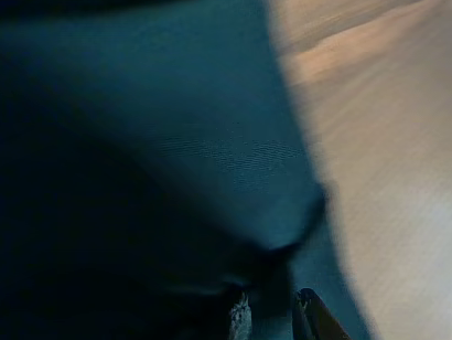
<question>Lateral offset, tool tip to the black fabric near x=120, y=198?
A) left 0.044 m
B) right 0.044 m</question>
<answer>A</answer>
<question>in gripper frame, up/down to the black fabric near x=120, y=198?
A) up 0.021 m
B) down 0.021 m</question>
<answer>A</answer>
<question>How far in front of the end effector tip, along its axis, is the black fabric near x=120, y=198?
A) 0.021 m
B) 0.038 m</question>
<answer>A</answer>
